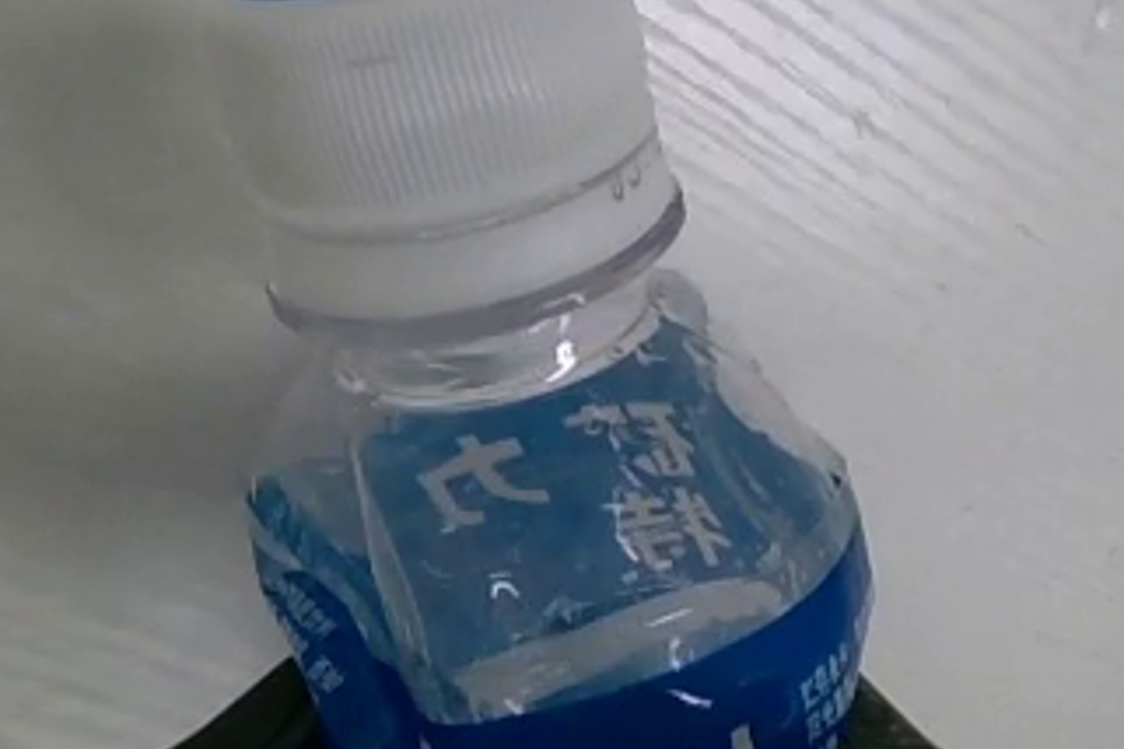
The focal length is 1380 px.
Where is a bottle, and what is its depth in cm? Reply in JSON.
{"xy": [565, 575], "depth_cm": 9.7}
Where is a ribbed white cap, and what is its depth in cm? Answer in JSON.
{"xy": [432, 71], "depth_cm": 9.1}
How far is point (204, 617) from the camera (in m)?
0.176
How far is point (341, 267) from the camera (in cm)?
9.7
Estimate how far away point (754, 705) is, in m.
0.101
